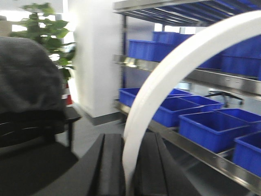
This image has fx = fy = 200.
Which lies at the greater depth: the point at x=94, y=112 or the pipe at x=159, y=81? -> point at x=94, y=112
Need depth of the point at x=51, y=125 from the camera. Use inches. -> 43.6
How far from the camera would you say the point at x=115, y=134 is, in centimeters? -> 10.2
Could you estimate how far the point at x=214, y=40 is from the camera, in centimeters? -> 8.0
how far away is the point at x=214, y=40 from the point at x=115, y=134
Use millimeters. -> 61
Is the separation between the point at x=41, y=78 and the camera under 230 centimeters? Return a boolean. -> True
